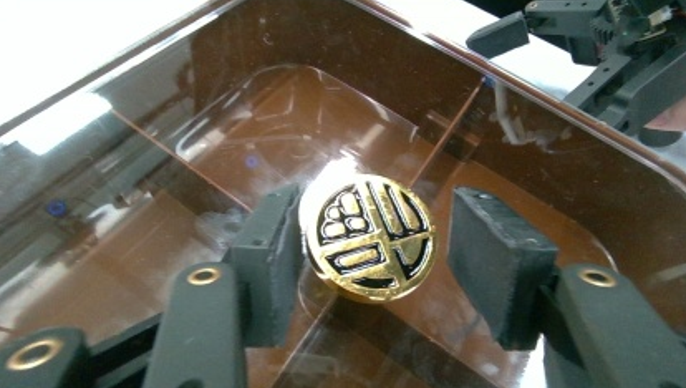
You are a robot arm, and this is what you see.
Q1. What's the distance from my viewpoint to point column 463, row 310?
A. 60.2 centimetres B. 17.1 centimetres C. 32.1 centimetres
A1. B

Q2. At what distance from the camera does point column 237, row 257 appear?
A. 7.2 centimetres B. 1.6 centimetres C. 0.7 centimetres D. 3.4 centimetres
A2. A

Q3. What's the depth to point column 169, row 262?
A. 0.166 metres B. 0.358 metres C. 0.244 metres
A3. A

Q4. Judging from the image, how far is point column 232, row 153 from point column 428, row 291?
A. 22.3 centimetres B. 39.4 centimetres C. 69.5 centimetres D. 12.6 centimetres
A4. D

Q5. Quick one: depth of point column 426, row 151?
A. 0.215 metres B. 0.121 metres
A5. A

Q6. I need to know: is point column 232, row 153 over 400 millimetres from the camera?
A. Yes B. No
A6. B

